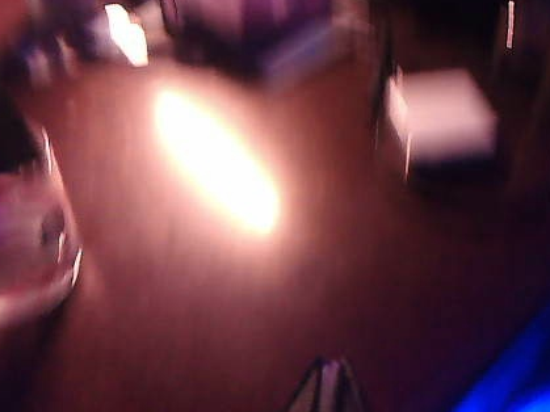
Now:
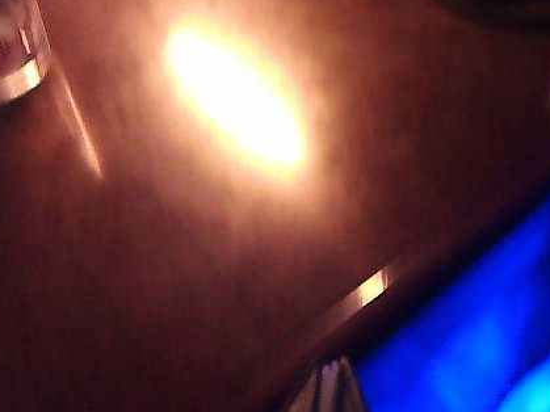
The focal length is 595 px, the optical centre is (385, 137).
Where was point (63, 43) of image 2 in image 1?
[91, 238]
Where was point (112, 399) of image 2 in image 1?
out of view
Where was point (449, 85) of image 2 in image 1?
[399, 280]
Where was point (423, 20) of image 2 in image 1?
[382, 208]
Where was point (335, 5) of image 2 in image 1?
[312, 192]
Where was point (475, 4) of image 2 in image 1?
[426, 190]
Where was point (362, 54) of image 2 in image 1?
[332, 246]
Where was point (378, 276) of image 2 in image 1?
out of view
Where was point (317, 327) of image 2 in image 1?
out of view
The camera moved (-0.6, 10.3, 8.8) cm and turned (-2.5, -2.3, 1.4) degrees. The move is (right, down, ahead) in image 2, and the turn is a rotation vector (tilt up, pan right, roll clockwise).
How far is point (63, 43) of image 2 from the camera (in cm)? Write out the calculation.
Match in image 1: (91, 238)
Lens distortion: small
With the camera's turn undone = (91, 238) rotated by (2.5, 2.3, -1.4) degrees = (124, 217)
Parallax in y = 217 - 43 = 174 px
Pixels from centre = 217 - 137 = 80 px
Depth = (focal length * move down - pixels from centre * move ahead) / parallax = (595 * 10.3 - 80 * 8.8) / 174 = (6128.5 - 704) / 174 = 5424.5 / 174 = 31.2 cm
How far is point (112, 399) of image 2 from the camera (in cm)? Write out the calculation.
Match in image 1: out of view, so can't triangulate
Depth by eye ~ 17.6 cm
